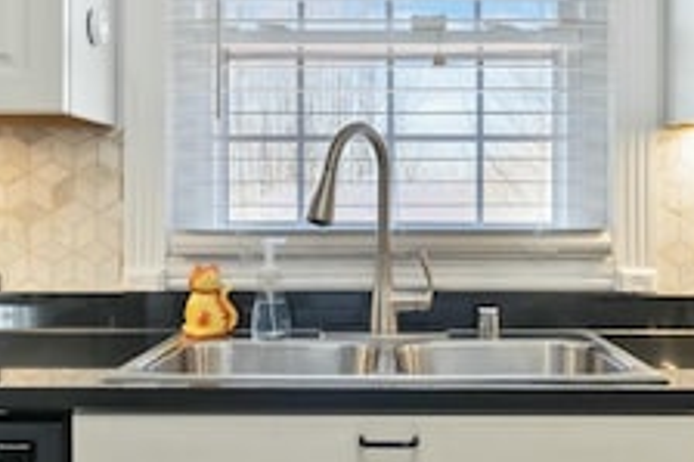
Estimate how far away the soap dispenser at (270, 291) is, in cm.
233.8
